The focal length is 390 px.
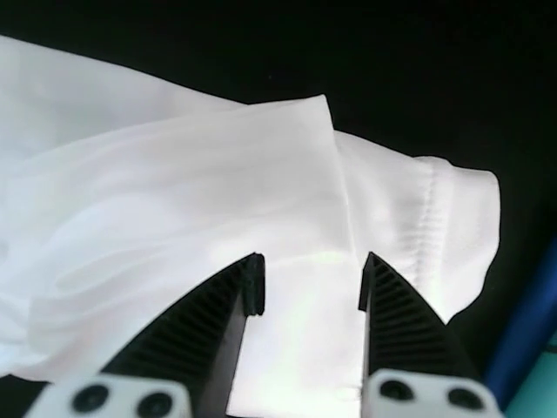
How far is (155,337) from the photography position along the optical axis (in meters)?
0.092

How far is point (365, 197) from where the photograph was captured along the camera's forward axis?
6.46 inches

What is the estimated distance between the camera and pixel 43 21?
0.156 metres

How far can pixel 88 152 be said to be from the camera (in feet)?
0.520

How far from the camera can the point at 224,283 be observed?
11.5 cm

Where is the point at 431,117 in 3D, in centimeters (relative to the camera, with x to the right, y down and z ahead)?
(6.5, -3.5, 16.5)

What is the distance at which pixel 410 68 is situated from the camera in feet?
0.533

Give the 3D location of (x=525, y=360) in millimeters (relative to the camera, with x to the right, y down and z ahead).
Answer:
(99, 62, 156)

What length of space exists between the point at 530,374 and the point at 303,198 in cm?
11.1

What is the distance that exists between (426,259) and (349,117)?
66 mm

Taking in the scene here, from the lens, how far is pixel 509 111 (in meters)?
0.166

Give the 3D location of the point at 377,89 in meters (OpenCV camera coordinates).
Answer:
(0.042, -0.047, 0.163)

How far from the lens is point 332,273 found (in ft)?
0.549

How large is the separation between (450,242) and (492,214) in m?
0.022

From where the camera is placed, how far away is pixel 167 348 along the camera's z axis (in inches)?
3.53

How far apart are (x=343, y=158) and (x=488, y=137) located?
0.062 metres

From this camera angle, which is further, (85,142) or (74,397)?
(85,142)

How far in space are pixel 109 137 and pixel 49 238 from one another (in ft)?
0.151

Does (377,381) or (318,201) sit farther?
(318,201)

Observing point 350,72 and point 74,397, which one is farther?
point 350,72

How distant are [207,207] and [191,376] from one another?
0.288 ft
